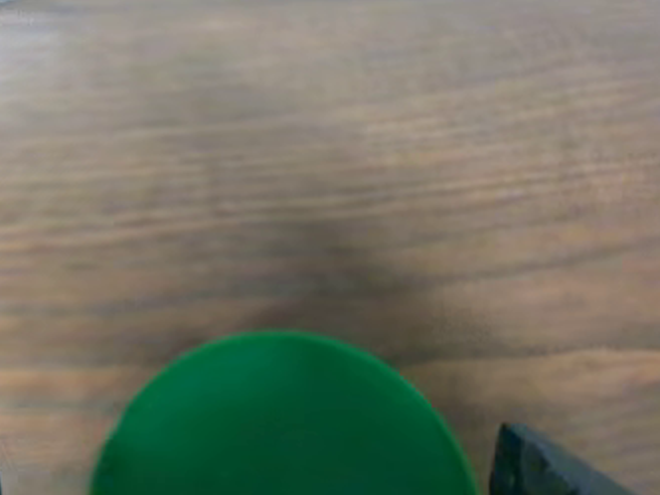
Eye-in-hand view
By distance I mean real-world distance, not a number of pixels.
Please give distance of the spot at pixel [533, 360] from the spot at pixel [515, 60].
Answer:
~14.1 centimeters
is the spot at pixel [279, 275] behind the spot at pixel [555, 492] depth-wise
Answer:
yep
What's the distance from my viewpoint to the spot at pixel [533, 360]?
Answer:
~22.1 centimeters
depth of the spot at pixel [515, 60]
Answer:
~29.6 centimeters
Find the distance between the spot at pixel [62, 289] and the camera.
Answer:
~21.0 centimeters
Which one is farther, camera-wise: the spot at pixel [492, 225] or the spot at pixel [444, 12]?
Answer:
the spot at pixel [444, 12]
